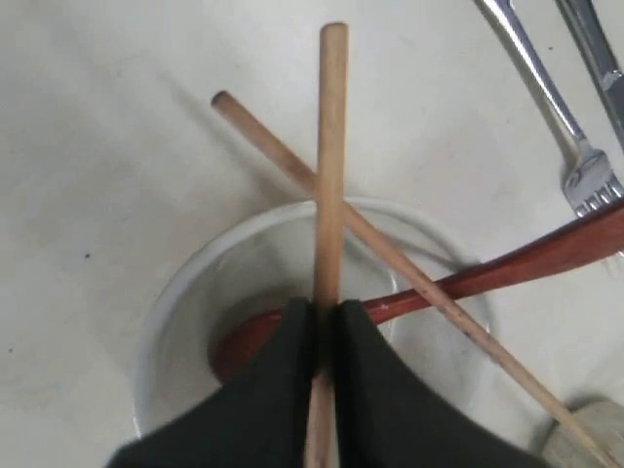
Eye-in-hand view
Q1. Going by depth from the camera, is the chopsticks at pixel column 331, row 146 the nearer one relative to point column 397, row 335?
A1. Yes

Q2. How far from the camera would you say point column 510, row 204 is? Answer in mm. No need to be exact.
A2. 230 mm

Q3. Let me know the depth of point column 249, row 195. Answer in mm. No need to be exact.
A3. 194 mm

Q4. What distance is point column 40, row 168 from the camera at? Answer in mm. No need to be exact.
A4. 171 mm

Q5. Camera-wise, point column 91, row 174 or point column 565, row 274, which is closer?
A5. Point column 91, row 174

